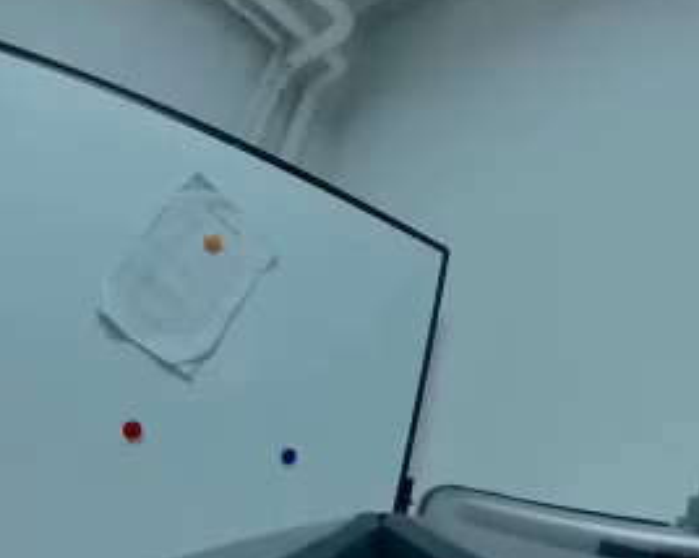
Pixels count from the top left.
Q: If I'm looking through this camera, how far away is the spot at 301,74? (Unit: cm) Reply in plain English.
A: From the lens, the spot at 301,74 is about 185.0 cm away.
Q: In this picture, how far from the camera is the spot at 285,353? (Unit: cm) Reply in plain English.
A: Along the camera's viewing axis, the spot at 285,353 is 72.5 cm out.
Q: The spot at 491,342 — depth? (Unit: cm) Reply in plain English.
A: Looking through the camera, the spot at 491,342 is about 102.8 cm away.
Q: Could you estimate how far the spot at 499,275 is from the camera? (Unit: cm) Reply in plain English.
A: From the lens, the spot at 499,275 is about 109.0 cm away.
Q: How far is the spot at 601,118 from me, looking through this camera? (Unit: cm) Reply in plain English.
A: From the lens, the spot at 601,118 is about 102.5 cm away.
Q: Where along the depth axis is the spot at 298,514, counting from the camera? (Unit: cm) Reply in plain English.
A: By my estimate, the spot at 298,514 is 67.9 cm from the camera.
